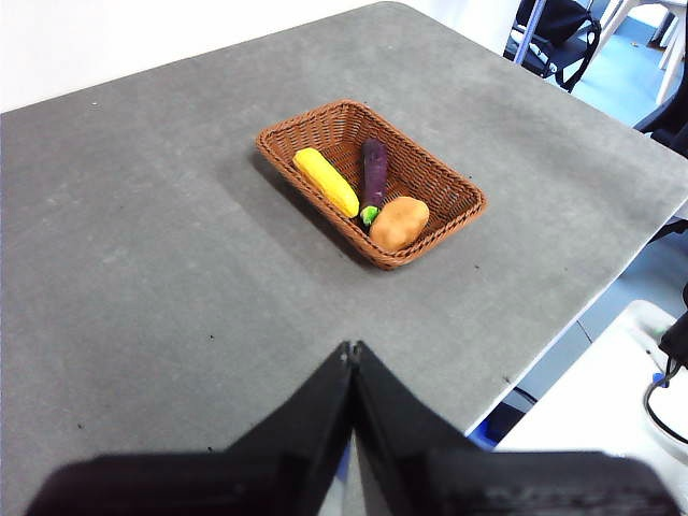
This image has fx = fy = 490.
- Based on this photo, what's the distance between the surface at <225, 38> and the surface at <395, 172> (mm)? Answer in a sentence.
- The distance is about 450 mm.
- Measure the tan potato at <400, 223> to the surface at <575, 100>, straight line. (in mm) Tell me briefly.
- Estimated: 568 mm.
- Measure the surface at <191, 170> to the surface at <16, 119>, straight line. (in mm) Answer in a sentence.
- They're about 277 mm apart.
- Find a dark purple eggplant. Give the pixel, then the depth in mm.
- <373, 173>, 681 mm
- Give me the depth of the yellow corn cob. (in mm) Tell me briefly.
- Approximately 643 mm.
